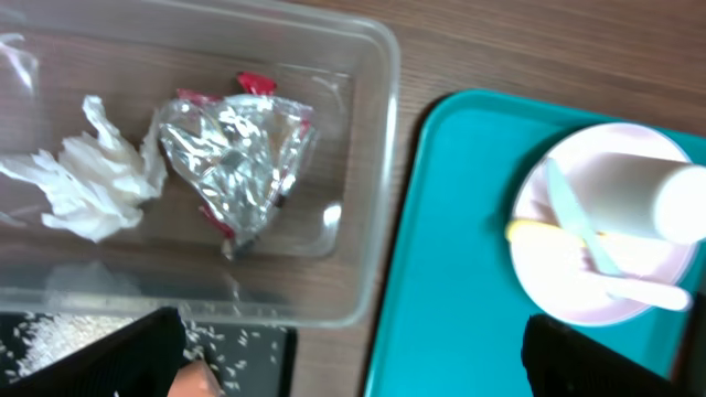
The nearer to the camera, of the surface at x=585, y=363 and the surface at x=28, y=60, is the surface at x=585, y=363.
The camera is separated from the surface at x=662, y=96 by 33.0 centimetres.
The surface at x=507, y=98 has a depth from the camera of 29.7 centimetres.
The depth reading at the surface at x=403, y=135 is 30.9 centimetres.
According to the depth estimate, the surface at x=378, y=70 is 22.2 centimetres from the camera.
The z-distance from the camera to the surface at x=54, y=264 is 29.0 centimetres.
